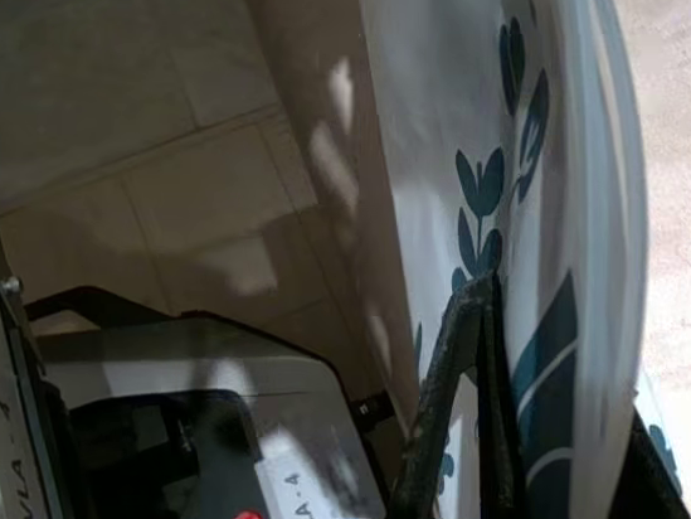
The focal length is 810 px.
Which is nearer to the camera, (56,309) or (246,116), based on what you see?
(56,309)

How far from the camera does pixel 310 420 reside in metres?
0.76

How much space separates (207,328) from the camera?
0.82 metres

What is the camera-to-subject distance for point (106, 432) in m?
0.81

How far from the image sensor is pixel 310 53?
307 millimetres

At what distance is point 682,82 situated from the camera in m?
0.28

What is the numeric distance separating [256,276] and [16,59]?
546 millimetres

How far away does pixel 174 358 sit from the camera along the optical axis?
803 millimetres

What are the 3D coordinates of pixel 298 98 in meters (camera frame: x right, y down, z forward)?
(-0.016, -0.060, 0.312)

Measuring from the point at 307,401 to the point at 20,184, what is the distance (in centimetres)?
67.6

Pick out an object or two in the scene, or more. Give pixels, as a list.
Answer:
- bag (516, 125)

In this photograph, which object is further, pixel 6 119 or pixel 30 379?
pixel 6 119

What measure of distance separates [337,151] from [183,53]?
1.07 metres

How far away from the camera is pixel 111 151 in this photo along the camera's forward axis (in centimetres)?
123.6

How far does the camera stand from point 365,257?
278 millimetres

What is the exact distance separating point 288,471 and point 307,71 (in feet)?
1.67

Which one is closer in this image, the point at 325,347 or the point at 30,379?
the point at 30,379

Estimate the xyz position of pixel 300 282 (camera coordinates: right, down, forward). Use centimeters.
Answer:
(-5.9, 3.2, 111.2)
